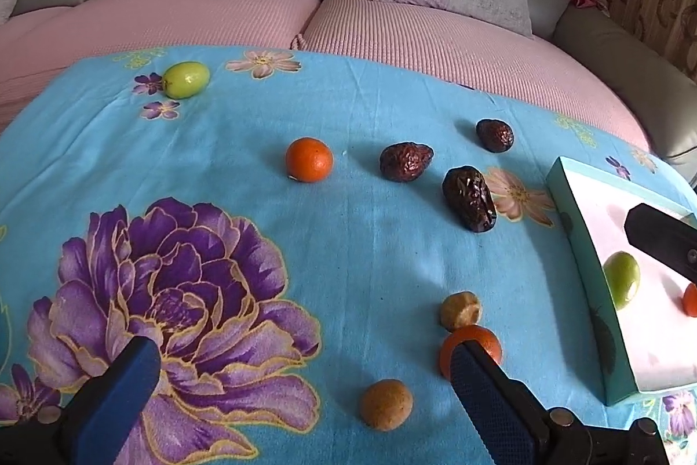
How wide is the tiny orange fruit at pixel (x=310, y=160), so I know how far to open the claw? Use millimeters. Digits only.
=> 36
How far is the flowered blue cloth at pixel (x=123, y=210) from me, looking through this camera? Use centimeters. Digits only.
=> 22.9
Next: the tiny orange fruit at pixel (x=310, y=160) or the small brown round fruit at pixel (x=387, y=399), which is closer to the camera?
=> small brown round fruit
